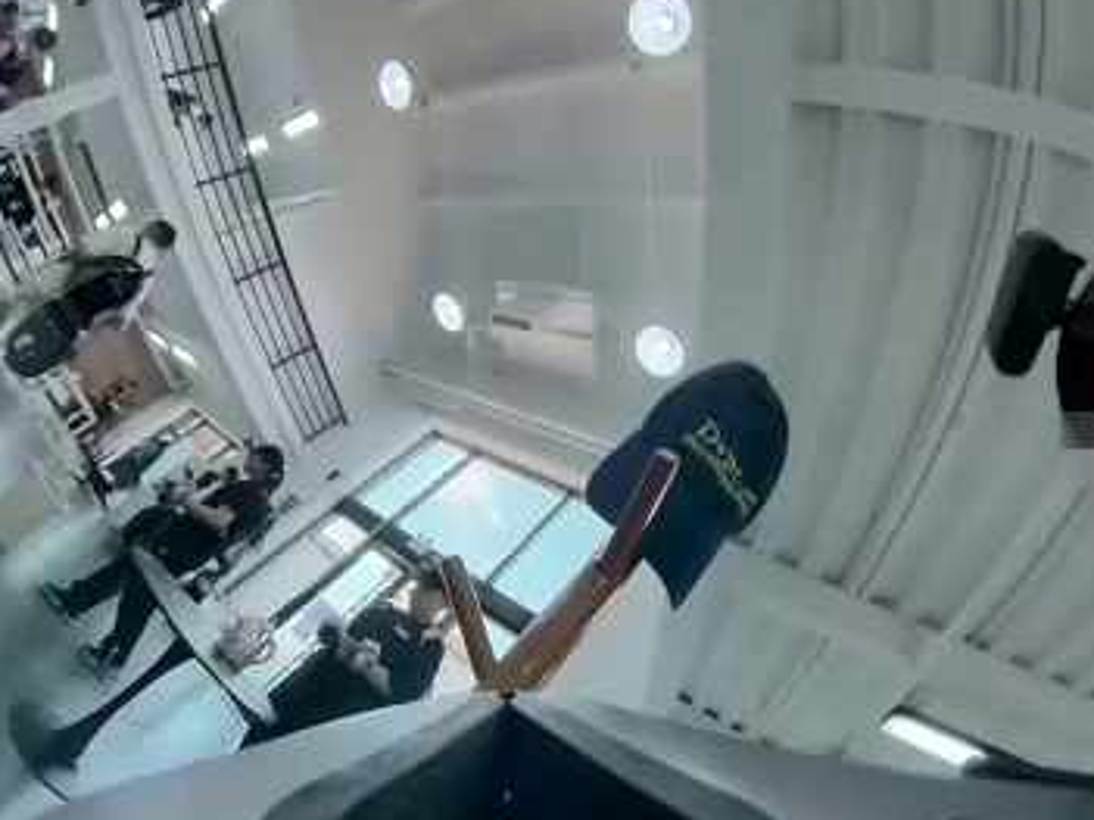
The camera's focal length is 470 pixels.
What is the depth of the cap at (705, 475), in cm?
40.6
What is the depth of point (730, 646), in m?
2.700
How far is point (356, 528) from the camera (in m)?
5.874
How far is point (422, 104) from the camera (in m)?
5.184
